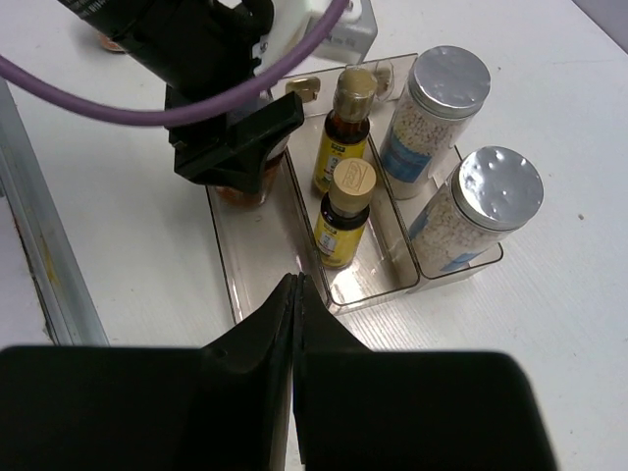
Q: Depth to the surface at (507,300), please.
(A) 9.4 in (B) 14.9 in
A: B
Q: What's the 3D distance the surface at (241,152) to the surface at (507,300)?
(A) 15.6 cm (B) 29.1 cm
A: B
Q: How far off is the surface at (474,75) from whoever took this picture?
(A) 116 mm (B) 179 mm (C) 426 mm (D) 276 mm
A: D
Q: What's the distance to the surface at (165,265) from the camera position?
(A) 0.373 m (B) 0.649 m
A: A
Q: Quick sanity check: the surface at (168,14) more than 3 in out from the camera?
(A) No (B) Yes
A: B
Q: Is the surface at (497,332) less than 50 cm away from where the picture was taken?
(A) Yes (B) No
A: A
